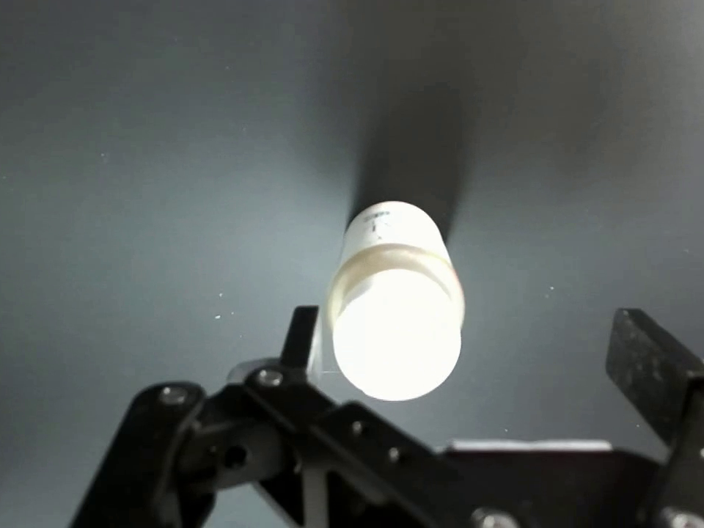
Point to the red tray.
Red tray not visible
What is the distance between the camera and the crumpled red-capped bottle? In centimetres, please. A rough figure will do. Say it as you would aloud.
Can't see any crumpled red-capped bottle
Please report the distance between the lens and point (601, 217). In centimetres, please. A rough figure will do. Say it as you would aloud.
Twenty-six centimetres
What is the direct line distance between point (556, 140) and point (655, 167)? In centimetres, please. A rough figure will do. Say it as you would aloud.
Five centimetres
